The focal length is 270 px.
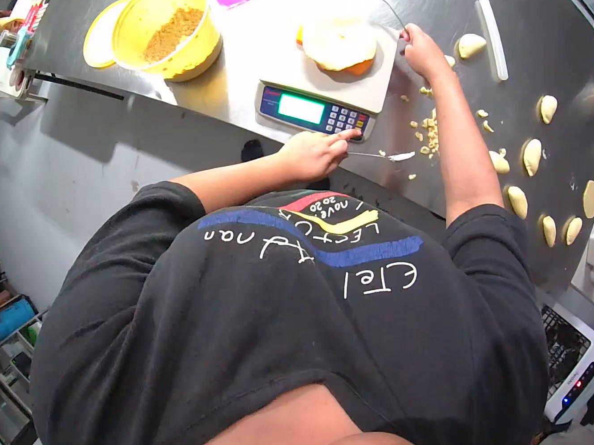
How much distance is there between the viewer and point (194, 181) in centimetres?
32.4

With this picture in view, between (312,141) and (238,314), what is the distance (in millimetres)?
335

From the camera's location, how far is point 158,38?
0.417 m

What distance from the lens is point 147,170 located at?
53.72 inches

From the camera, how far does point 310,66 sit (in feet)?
1.309

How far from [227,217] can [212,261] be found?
0.044 meters

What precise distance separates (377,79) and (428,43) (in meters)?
0.111

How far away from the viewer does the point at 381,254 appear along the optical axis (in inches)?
8.03

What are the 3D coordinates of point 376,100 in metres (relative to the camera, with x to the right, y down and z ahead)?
(0.132, -0.199, 0.404)

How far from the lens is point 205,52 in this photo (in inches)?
15.70

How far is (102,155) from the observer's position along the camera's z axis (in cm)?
134.9

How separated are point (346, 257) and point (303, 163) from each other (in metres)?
0.235

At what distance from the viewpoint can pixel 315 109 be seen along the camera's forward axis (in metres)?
0.439

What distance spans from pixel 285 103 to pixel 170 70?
0.701ft

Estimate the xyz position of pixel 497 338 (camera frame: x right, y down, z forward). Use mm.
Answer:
(143, 83, 142)

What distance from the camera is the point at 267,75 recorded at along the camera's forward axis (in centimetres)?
41.7

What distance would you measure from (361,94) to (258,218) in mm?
321

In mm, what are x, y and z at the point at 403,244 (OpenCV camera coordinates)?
(84, 18, 203)
